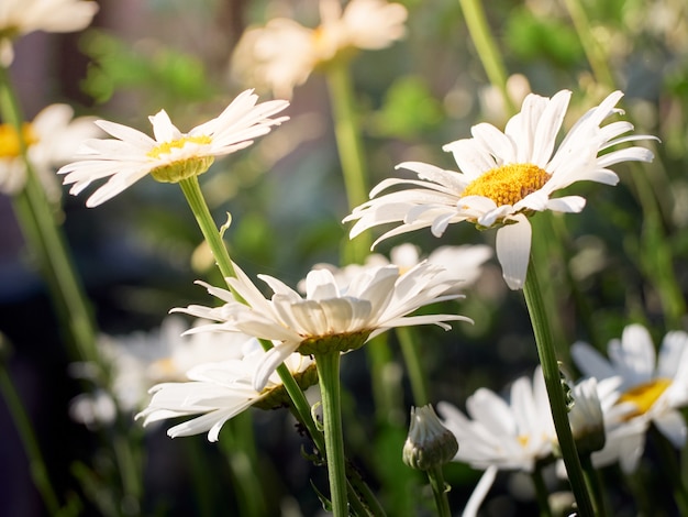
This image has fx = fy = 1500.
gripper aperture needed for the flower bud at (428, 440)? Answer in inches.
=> Roughly 0.5 inches.
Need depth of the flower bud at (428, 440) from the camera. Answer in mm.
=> Roughly 339 millimetres.
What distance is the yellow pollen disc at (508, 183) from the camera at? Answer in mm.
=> Roughly 333 millimetres.
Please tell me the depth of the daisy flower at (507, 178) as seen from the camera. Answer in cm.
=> Roughly 33.6 centimetres.
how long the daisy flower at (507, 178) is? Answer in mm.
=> Roughly 70 millimetres.
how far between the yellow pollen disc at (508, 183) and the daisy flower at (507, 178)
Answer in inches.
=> Roughly 0.1 inches.
